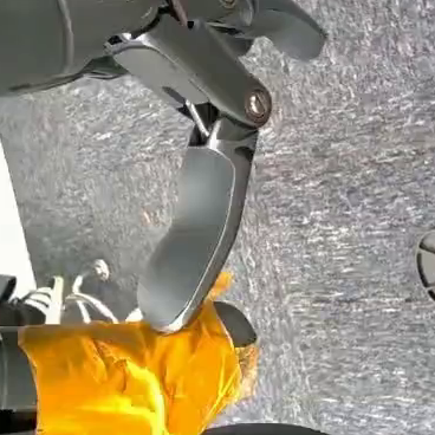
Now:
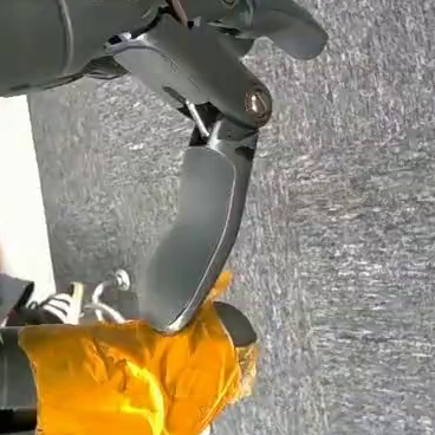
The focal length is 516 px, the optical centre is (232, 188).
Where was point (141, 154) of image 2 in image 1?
[109, 143]
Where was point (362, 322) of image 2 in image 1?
[333, 285]
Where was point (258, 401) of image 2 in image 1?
hidden
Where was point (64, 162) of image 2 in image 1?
[33, 158]
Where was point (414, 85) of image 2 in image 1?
[364, 52]
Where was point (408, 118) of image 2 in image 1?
[361, 84]
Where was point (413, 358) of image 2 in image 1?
[383, 314]
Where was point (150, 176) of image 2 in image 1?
[120, 164]
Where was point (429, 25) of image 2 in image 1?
out of view
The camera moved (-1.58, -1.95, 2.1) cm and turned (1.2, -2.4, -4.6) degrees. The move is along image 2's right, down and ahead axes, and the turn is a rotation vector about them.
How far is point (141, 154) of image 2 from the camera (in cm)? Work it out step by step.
Same point in image 1: (109, 143)
Lens distortion: small
With the camera's turn undone = (109, 143) rotated by (-1.2, 2.4, 4.6) degrees = (135, 145)
Shift in y = 145 - 154 = -9 px, too small to triangulate
Depth: about 106.2 cm
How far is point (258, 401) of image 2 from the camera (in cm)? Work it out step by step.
Same point in image 1: hidden, so can't triangulate
Depth: about 86.2 cm
